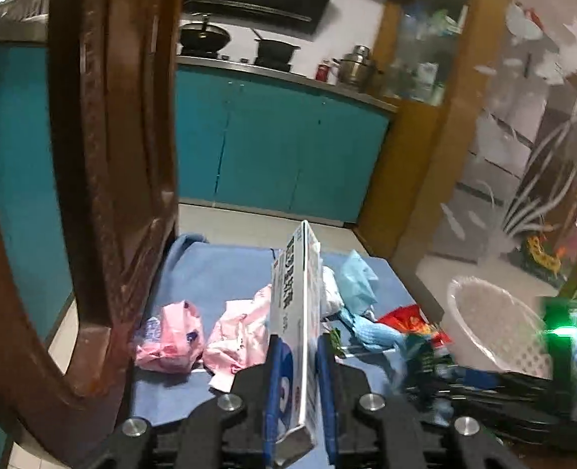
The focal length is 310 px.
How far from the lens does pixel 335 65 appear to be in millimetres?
1829

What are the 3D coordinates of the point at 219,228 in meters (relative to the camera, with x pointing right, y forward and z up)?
(-0.333, 1.481, 0.030)

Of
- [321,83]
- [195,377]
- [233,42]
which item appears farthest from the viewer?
[233,42]

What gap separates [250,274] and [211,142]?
48.04 inches

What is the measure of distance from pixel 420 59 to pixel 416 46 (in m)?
0.131

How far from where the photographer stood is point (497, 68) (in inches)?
32.94

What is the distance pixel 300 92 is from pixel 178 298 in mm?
1354

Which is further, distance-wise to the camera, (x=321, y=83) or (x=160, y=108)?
(x=321, y=83)

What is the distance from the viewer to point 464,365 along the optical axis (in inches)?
13.40

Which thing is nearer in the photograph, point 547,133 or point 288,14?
point 547,133

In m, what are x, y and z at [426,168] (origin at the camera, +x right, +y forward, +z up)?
(0.610, 1.263, 0.308)

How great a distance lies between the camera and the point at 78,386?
13.4cm

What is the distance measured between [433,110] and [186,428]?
4.943 ft

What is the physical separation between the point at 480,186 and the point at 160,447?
45.37 inches

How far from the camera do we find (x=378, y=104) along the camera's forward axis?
4.982 ft

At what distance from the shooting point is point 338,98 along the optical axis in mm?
1483

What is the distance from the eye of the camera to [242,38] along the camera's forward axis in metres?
1.564

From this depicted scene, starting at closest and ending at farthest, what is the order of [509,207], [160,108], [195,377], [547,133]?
[195,377], [160,108], [547,133], [509,207]

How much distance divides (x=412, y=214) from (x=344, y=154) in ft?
1.732

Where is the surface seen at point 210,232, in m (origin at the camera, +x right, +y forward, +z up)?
(-0.371, 1.437, 0.014)

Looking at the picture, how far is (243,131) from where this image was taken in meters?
1.499

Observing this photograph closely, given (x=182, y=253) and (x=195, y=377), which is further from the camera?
(x=182, y=253)

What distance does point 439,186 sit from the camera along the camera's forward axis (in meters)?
1.172
